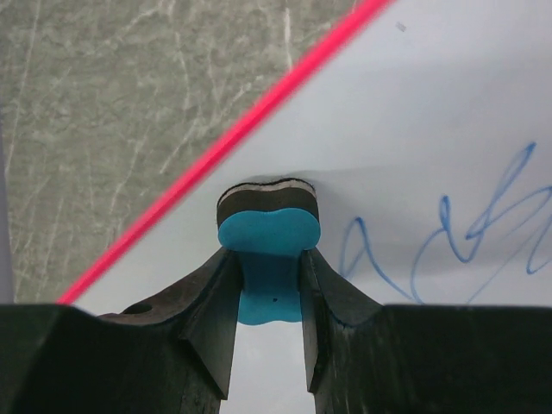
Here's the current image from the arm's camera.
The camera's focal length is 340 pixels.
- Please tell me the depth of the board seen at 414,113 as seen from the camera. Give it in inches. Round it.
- I'd say 6 inches.
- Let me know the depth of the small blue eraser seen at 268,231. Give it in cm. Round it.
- Depth: 12 centimetres.
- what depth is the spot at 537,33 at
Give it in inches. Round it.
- The spot at 537,33 sits about 5 inches away.
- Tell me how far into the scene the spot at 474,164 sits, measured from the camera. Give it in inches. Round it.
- About 6 inches.
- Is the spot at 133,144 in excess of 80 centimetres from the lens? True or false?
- false
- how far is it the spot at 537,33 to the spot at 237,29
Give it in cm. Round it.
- I'd say 28 centimetres.
